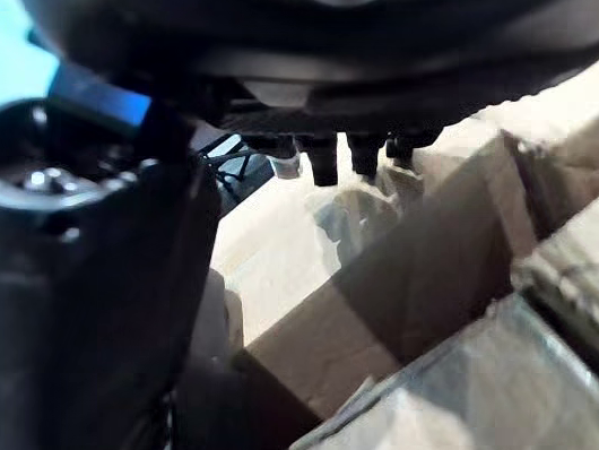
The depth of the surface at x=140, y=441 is 7.7 centimetres.
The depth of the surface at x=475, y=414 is 8.9 centimetres.
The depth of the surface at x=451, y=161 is 13.7 centimetres.
